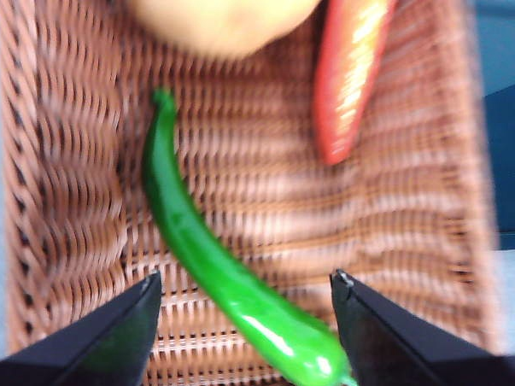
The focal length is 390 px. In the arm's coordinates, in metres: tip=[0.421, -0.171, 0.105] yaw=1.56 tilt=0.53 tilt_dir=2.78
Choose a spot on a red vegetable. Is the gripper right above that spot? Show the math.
Red vegetable: at (351, 73)
Going straight down, the gripper lands at: (228, 277)
Error right in the image ≈ 0.062 m
Error up in the image ≈ 0.101 m
Image right, in the arm's axes = (cos(yaw), sin(yaw)) = (cos(1.56), sin(1.56)) = (0.011, 1.000)
Image up, in the arm's axes = (-sin(yaw), cos(yaw)) = (-1.000, 0.011)
Move = error right × image right + error up × image up = 0.062 × (0.011, 1.000) + 0.101 × (-1.000, 0.011) = (-0.100, 0.063) m
Goal = tip + move = (0.421, -0.171) + (-0.100, 0.063) = (0.321, -0.108) m
Distance to move = √((-0.100)² + 0.063²) = 0.118 m
Lined up (within 0.02 m)? 0.118 ≥ 0.02, so no
